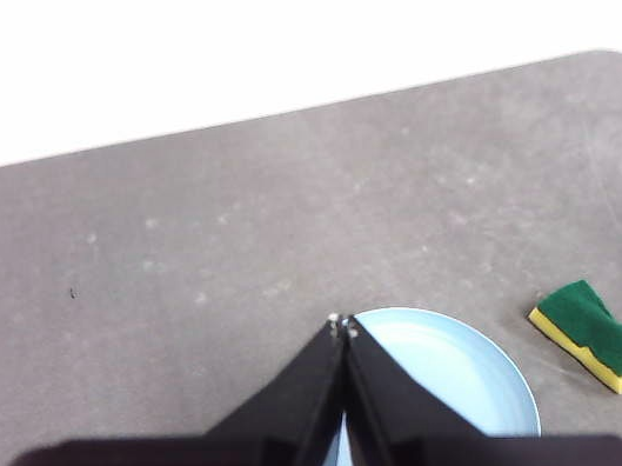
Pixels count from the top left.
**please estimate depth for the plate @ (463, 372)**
47.9 cm.

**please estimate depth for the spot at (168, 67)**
74.4 cm.

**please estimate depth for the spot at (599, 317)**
47.8 cm.

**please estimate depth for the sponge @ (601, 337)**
46.9 cm.

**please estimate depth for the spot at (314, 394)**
9.1 cm.

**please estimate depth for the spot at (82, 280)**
58.1 cm.

